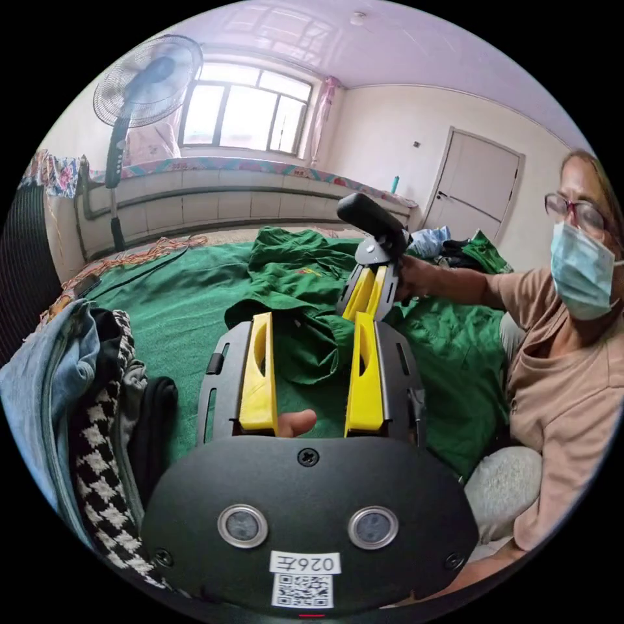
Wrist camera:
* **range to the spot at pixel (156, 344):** 0.9 feet
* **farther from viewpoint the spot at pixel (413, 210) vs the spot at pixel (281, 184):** the spot at pixel (413, 210)
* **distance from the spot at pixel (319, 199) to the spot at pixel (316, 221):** 0.7 feet
